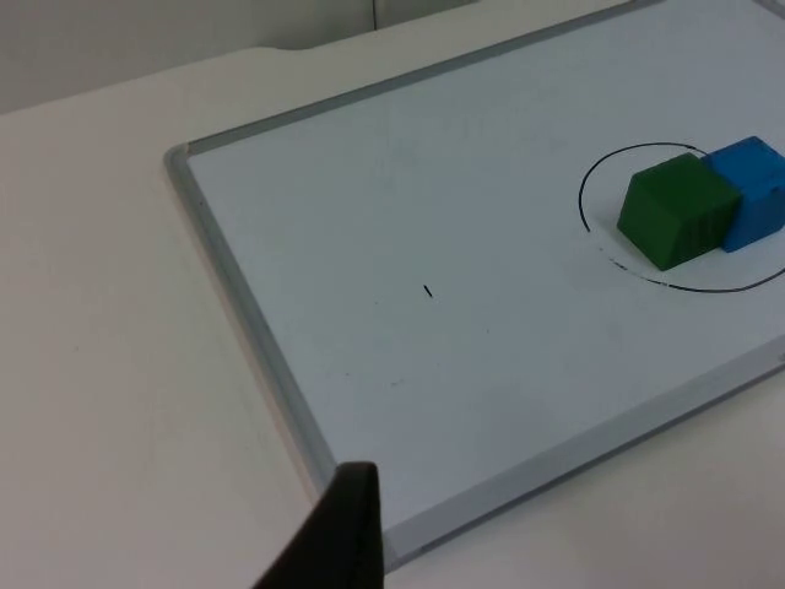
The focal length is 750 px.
<question>I need the width of the green cube seen at (680, 205). Use centimetres. Number only.</question>
<answer>7.5</answer>
<question>How far does the camera sit from the blue cube seen at (748, 165), in centimetres? Number only.</question>
<answer>49.9</answer>
<question>Find the distance between the green cube seen at (680, 205) and the camera. Use centimetres. Number only.</question>
<answer>48.0</answer>
<question>Where along the depth axis is the whiteboard, counting from the camera, in centimetres? Number only.</question>
<answer>48.2</answer>
<question>camera to the circle distance pls
Use centimetres. Number only.</question>
<answer>51.0</answer>
